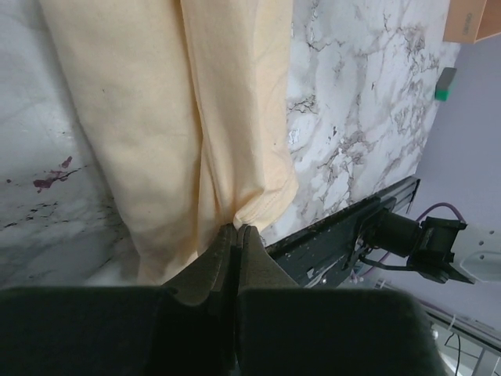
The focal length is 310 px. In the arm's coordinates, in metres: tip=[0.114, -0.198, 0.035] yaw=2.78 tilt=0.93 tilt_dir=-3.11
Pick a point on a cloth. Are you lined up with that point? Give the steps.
Cloth: pixel (178, 81)
Where the gripper would land if it went straight down: (198, 208)
Gap right in the image ≈ -0.008 m
Gap up in the image ≈ 0.067 m
Image right, in the arm's axes = (cos(yaw), sin(yaw)) = (cos(2.78), sin(2.78)) = (-0.935, 0.354)
Image up, in the arm's axes = (-sin(yaw), cos(yaw)) = (-0.354, -0.935)
Move = gap right × image right + gap up × image up = -0.008 × (-0.935, 0.354) + 0.067 × (-0.354, -0.935) = (-0.016, -0.065) m
Target = tip + move = (0.114, -0.198) + (-0.016, -0.065) = (0.098, -0.263) m
Distance to move = √((-0.016)² + (-0.065)²) = 0.067 m
Lined up (within 0.02 m)? 0.067 ≥ 0.02, so no
